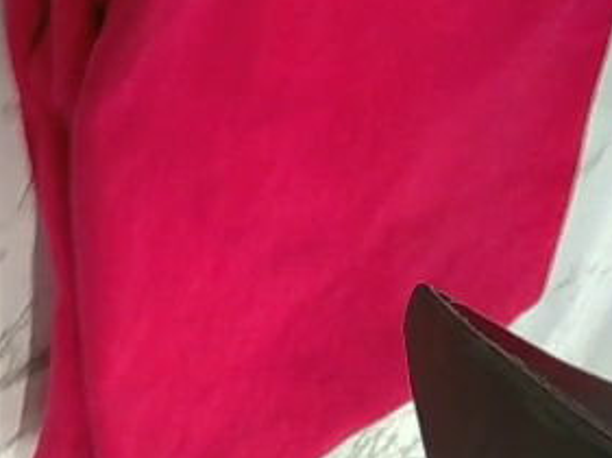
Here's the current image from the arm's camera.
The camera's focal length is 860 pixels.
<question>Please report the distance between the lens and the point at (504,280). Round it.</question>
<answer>34 centimeters</answer>
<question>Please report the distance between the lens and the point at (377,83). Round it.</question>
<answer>23 centimeters</answer>
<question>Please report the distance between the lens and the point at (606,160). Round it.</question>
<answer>47 centimeters</answer>
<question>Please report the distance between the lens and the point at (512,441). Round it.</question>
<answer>11 centimeters</answer>
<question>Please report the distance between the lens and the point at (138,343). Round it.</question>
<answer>20 centimeters</answer>
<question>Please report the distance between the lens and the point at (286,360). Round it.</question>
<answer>26 centimeters</answer>
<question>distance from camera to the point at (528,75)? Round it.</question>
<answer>28 centimeters</answer>
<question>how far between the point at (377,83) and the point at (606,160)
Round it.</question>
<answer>27 centimeters</answer>
